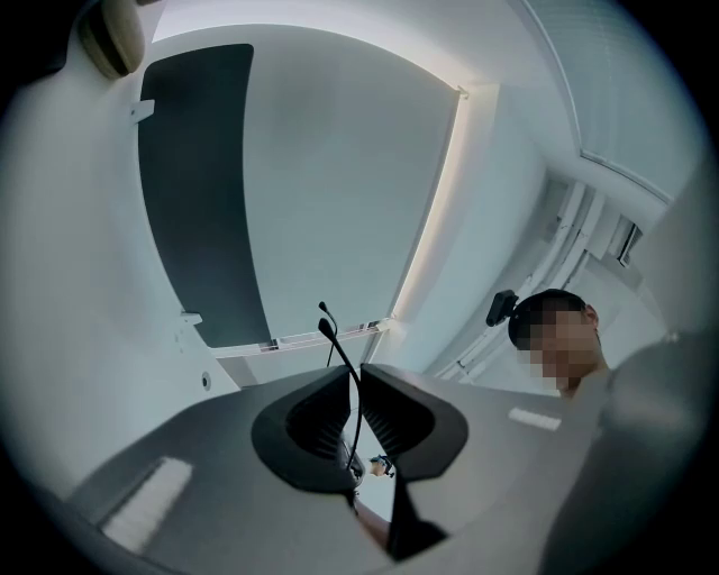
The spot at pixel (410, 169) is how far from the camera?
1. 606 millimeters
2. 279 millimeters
1
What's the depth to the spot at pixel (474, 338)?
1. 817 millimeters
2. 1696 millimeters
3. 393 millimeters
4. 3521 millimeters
2
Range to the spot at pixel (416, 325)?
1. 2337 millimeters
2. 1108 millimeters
2
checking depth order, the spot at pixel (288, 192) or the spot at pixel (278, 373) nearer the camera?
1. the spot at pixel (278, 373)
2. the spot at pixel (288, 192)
2
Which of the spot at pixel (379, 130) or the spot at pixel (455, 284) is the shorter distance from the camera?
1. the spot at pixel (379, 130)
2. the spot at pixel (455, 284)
1
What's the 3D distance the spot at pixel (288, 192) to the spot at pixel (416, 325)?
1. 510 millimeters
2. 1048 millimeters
2
